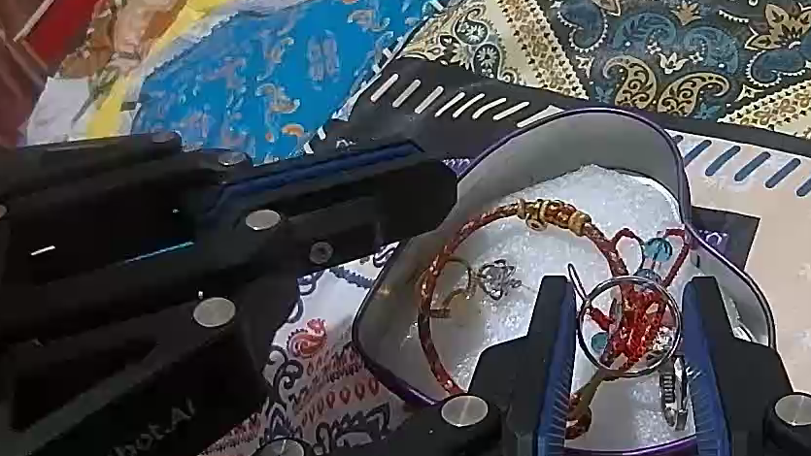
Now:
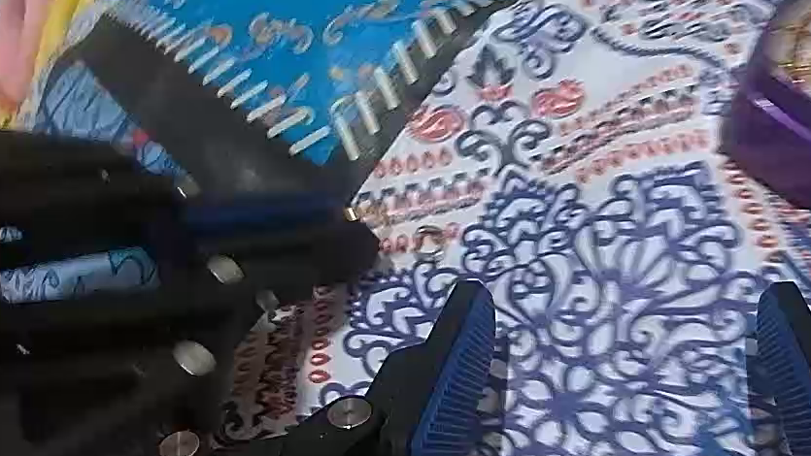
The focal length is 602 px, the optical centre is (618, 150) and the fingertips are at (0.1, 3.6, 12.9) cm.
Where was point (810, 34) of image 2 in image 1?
[459, 261]
